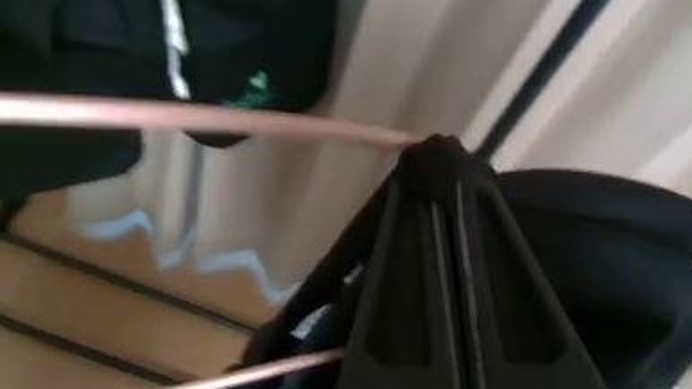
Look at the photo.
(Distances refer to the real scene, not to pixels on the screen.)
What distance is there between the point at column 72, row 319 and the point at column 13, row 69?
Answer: Approximately 837 mm.
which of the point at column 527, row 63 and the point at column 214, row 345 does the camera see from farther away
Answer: Farther: the point at column 214, row 345
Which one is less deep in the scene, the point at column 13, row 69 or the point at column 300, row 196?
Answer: Looks like the point at column 13, row 69.
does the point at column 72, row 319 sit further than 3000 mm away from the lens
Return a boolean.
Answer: False
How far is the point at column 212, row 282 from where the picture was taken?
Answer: That's 1335 mm.
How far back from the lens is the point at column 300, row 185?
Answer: Roughly 1031 mm from the viewpoint.
